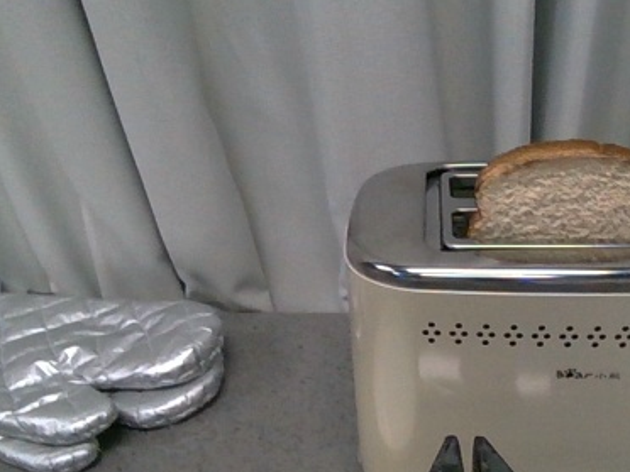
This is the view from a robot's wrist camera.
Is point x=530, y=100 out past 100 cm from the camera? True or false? false
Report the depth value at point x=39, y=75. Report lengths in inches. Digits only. 22.1
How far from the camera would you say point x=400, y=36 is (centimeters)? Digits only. 51.1
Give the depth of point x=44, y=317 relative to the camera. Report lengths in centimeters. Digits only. 59.2
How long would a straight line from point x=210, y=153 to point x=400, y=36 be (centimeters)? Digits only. 18.5
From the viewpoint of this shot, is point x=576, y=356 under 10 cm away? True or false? false
